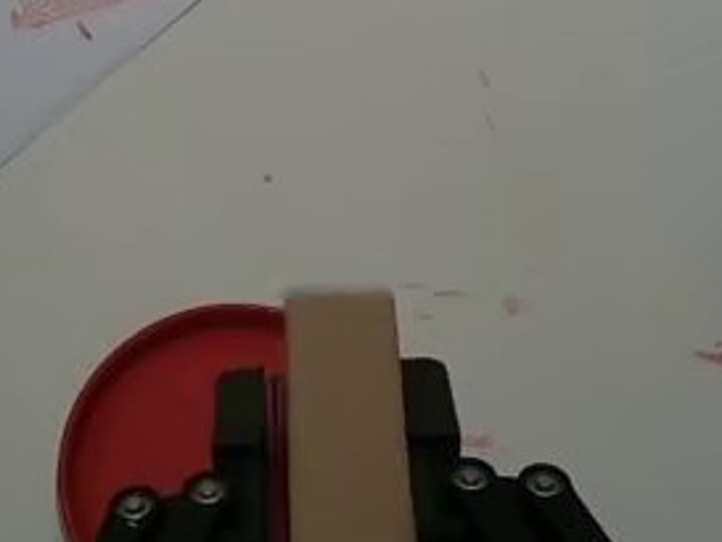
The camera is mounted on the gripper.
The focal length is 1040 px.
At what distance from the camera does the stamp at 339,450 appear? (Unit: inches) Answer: 5.9 inches
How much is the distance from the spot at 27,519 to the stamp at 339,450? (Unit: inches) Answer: 2.9 inches
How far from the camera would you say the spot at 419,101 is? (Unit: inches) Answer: 10.1 inches
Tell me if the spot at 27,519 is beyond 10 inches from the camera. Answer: no
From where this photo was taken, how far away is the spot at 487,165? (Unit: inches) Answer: 9.8 inches
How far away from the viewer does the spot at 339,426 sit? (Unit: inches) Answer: 5.9 inches
